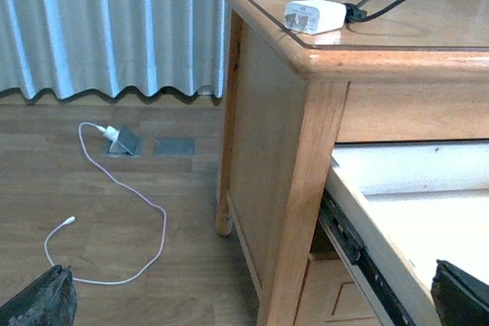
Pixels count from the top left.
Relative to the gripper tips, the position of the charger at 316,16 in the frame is higher.
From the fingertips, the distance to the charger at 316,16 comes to 34.4 centimetres.
